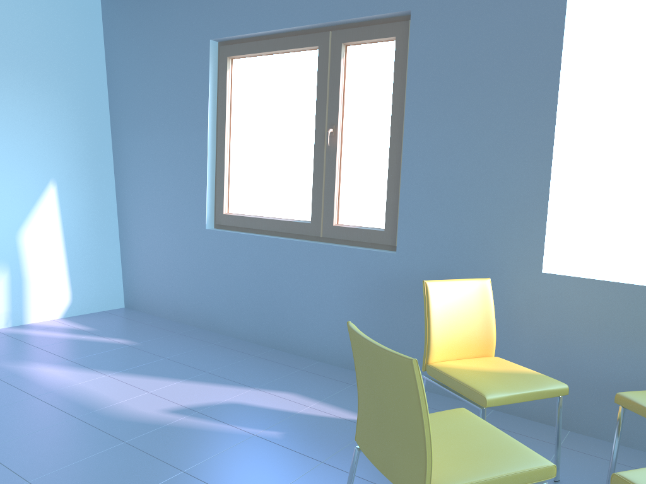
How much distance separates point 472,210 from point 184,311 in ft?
7.43

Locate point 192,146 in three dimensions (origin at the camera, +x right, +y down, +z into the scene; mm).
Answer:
(-909, -663, 3883)

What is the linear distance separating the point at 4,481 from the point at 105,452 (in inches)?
13.7

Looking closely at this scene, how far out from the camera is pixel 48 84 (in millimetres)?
4009

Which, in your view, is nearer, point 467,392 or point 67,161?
point 467,392

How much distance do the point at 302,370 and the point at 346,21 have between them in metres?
1.99

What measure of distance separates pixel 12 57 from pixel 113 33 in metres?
0.79

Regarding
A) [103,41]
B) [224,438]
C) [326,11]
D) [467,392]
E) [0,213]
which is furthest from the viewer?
[103,41]

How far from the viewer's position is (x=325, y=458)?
7.25 ft

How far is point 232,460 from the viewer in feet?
7.10

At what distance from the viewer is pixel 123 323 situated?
400cm

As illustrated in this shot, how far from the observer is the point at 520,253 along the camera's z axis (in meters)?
2.63

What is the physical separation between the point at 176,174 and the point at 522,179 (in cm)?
242

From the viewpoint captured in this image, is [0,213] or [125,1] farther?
[125,1]

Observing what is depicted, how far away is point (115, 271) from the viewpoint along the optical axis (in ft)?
14.4

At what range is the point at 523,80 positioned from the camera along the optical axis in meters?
2.57

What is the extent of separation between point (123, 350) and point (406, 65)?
2341 millimetres

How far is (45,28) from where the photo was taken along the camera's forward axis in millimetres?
4001

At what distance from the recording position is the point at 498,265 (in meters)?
2.70

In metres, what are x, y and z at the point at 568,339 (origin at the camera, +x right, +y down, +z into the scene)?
(1.11, 0.44, 2.54)

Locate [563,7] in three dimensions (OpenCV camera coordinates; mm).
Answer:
(1056, -1031, 2455)

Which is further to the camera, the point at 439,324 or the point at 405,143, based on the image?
the point at 405,143

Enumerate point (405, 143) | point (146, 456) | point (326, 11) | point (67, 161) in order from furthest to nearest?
point (67, 161), point (326, 11), point (405, 143), point (146, 456)
